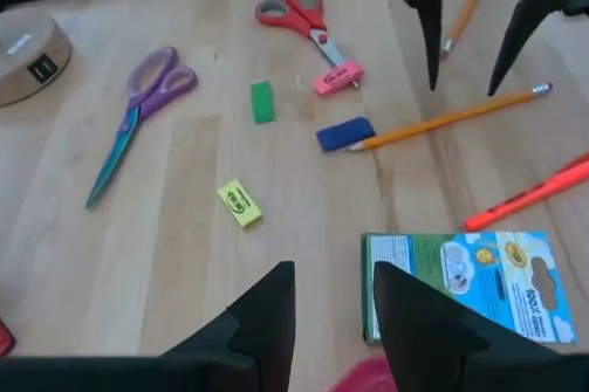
Operator: If the gripper were lined up over the purple-teal scissors but meant to reach the blue eraser at (338, 136), which way should it shift in the image, left or right?
Robot: right
Operator: If a laser pointer held at the yellow eraser at (234, 197) put its dot on the blue eraser at (338, 136), in which direction across the image was it shining, right or left?
Robot: right
Operator: With 12 o'clock as straight ahead, which is closer to the direction of the purple-teal scissors for a viewer in front of the camera looking back at it: 3 o'clock or 9 o'clock?
Robot: 3 o'clock
